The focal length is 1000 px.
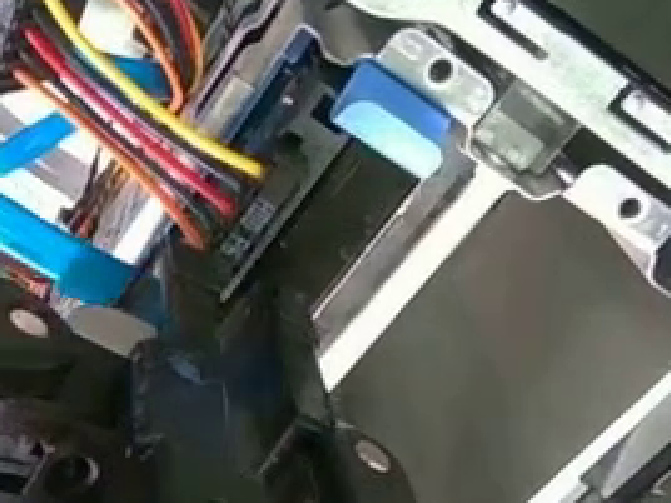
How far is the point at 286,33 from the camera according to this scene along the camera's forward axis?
0.160m

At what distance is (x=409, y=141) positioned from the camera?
0.483 ft

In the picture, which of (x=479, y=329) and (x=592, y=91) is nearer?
(x=592, y=91)

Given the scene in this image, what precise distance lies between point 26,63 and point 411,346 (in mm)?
173

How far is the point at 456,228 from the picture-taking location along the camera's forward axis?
0.161m

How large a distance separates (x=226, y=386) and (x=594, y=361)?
0.098 m

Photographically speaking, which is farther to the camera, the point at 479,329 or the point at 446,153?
the point at 479,329

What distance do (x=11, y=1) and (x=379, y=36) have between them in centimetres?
5.5

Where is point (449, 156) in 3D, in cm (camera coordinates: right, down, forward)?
(1.6, -1.4, 15.7)

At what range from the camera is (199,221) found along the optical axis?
159 millimetres

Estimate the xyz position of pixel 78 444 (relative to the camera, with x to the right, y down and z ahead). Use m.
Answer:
(-0.028, 0.021, 0.107)

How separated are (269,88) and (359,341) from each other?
4.4 cm

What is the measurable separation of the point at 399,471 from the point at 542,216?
0.150m

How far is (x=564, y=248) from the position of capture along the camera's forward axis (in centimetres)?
24.8

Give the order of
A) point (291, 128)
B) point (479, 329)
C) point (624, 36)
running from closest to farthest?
point (624, 36) → point (291, 128) → point (479, 329)

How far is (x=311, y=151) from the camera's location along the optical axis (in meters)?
0.156

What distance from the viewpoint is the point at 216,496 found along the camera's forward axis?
3.66 inches

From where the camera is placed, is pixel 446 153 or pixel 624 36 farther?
pixel 446 153

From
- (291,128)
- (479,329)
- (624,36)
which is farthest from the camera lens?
(479,329)

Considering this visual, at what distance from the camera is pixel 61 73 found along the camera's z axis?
0.154m

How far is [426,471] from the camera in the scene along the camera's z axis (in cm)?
24.9

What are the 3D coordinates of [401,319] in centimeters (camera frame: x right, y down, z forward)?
(2.0, 2.2, 31.9)

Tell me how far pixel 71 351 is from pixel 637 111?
8.0cm
